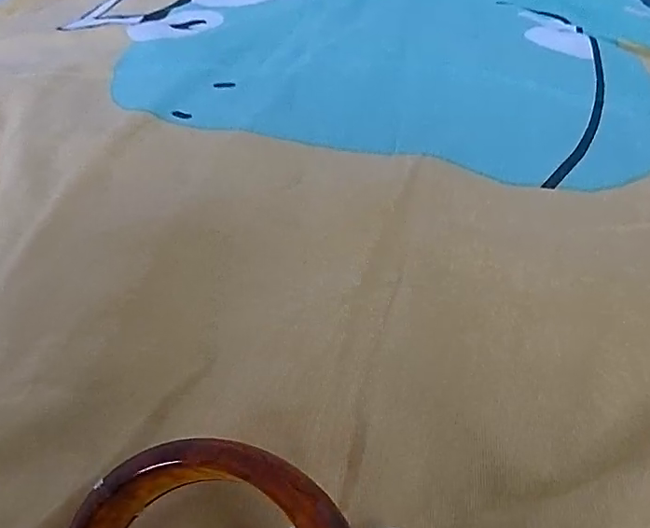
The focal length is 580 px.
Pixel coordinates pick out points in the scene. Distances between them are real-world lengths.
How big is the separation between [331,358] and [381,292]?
0.089ft

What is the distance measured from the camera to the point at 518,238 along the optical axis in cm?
18.3

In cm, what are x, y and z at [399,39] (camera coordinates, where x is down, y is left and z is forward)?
(-13.4, -4.2, 32.1)

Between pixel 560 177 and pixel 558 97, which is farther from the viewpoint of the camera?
pixel 558 97

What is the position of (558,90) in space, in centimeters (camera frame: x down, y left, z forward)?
(-9.4, -11.6, 27.0)

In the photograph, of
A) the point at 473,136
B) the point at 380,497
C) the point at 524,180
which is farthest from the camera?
the point at 473,136

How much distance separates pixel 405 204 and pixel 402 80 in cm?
10.8

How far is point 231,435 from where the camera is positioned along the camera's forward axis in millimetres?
139

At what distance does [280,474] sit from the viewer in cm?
10.6

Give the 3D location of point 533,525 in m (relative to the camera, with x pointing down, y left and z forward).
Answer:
(0.057, -0.048, 0.114)

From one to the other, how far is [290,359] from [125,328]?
0.055 m

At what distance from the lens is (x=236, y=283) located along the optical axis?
0.177 metres

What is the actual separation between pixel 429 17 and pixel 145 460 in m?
0.331

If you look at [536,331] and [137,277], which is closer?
[536,331]

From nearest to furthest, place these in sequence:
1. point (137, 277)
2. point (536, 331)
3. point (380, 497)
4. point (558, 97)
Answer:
point (380, 497), point (536, 331), point (137, 277), point (558, 97)

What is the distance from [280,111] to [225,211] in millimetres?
75

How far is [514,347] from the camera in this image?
150mm

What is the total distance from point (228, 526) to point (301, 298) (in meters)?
0.070

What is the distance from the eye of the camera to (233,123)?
0.254 metres

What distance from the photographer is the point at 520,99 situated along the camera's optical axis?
0.261 meters

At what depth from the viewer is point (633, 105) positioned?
0.259 metres

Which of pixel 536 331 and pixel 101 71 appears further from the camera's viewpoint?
pixel 101 71

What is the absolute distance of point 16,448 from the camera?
0.144 m
